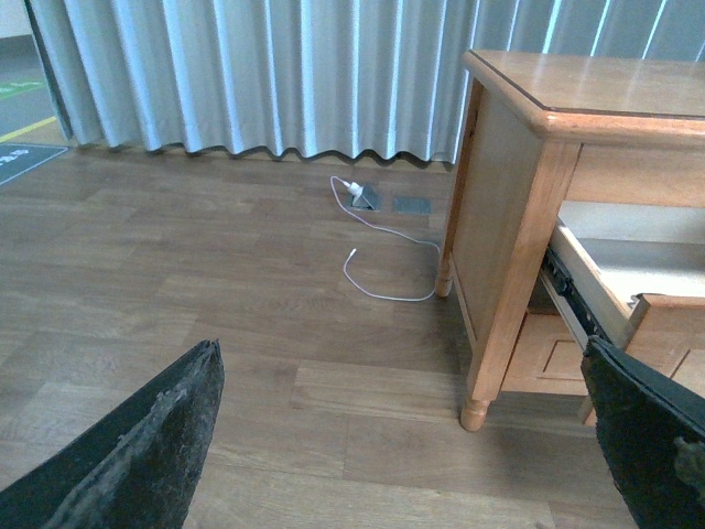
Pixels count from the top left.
Q: how far past the nightstand at 518,198 is pixel 136,366, depth-wise
(A) 20.7 cm
(B) 8.2 cm
(C) 13.1 cm
(D) 32.9 cm
A: D
Q: Compare the depth of pixel 236,41 and the floor at 221,274. Which is farther?
(A) pixel 236,41
(B) the floor at 221,274
A: A
Q: Where along the depth axis is pixel 21,427, counting from the camera?
(A) 143.2 cm
(B) 69.8 cm
(C) 603.5 cm
(D) 294.0 cm
A: B
Q: Report the depth value at pixel 522,341.
(A) 171.0 cm
(B) 57.3 cm
(C) 99.0 cm
A: B
Q: Is the separation between pixel 408,461 and the camera under 30 cm?
(A) Yes
(B) No
A: B
Q: Out of pixel 503,370 and pixel 261,423, which one is the farther away?
(A) pixel 261,423
(B) pixel 503,370
A: A
